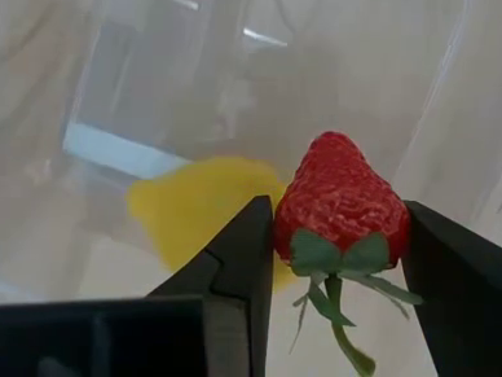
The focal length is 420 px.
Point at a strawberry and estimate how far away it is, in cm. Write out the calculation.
Pixel: (342, 215)
Edge pixels: (284, 262), (406, 246)
Apparent size = √((406 − 284)² + (262 − 246)²) = 123 px
True size ≈ 2.7 cm
Depth = focal length × true size ÷ apparent size = 420 × 2.7 ÷ 123 = 9.2 cm
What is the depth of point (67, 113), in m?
0.15
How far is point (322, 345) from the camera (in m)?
0.17
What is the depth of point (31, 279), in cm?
16.4
